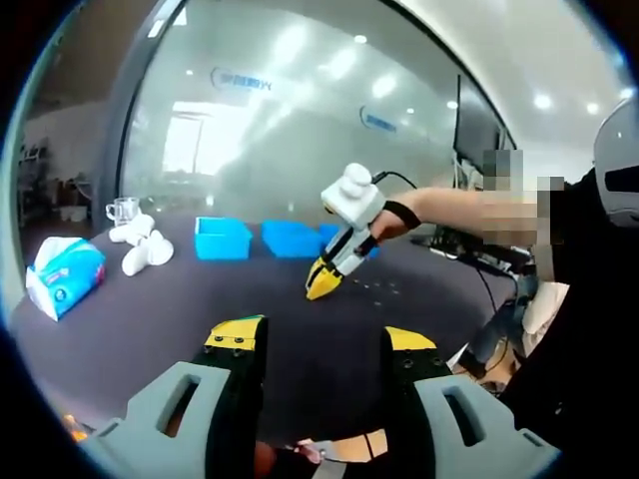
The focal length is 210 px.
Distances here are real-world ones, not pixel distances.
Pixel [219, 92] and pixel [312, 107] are 36.8 cm apart.
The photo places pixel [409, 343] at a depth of 8.0 cm.
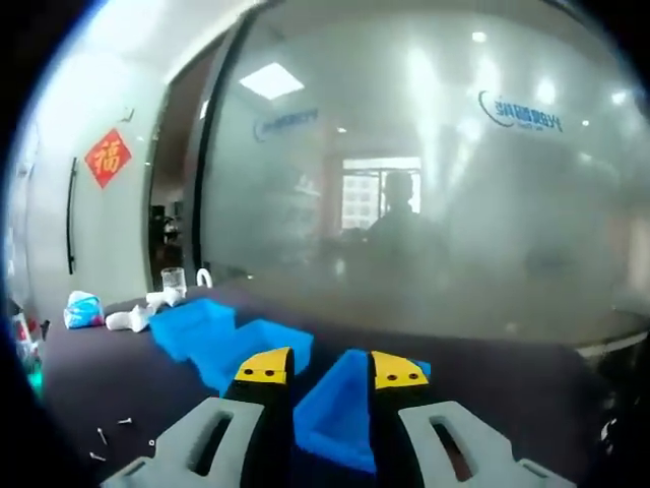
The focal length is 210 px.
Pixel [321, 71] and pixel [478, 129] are 45.5 cm apart.
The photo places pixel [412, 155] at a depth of 41.1 cm.
